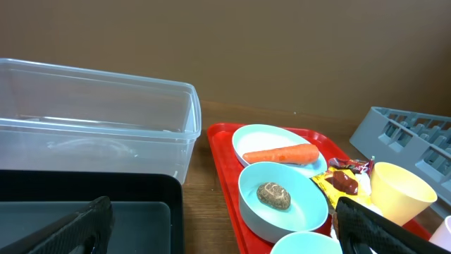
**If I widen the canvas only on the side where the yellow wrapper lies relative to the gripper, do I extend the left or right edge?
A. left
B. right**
B. right

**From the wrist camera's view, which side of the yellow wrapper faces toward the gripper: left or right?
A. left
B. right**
A. left

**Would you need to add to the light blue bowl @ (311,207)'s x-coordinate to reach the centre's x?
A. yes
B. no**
B. no

